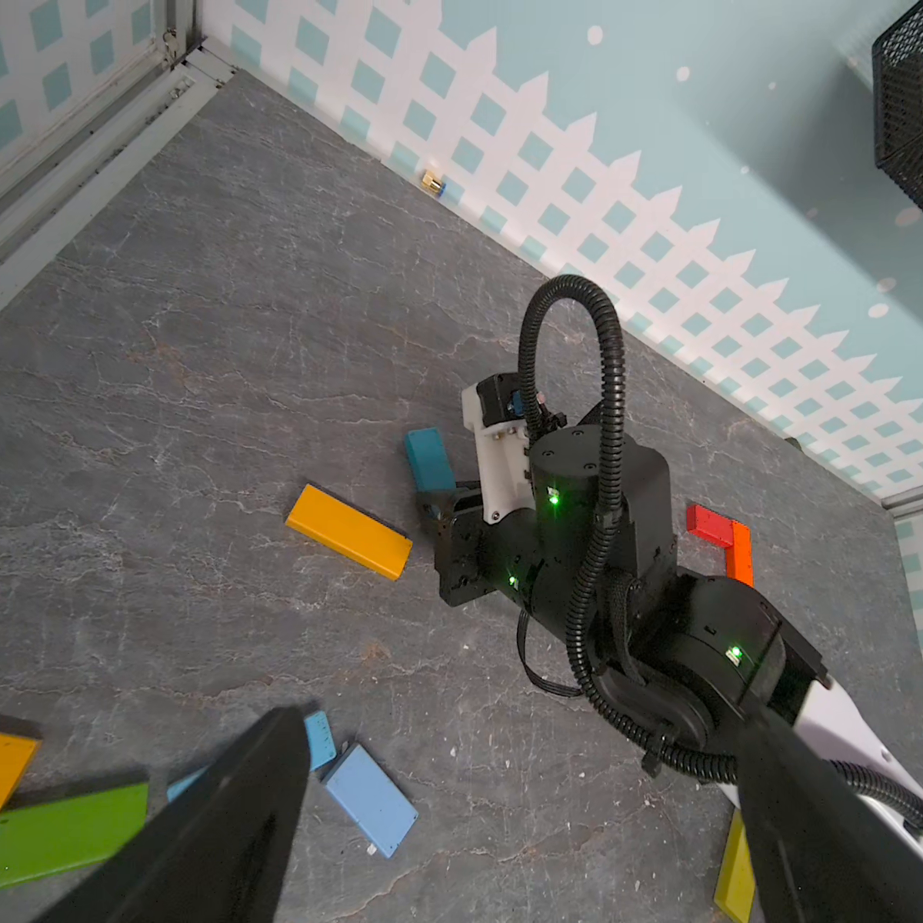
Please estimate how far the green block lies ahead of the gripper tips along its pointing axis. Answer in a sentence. The along-axis distance from the fingertips to the green block works out to 8.6 centimeters.
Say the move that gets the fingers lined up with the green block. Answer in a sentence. To point right at the green block, I need to shift 22.5 centimeters left and 19.0 centimeters down.
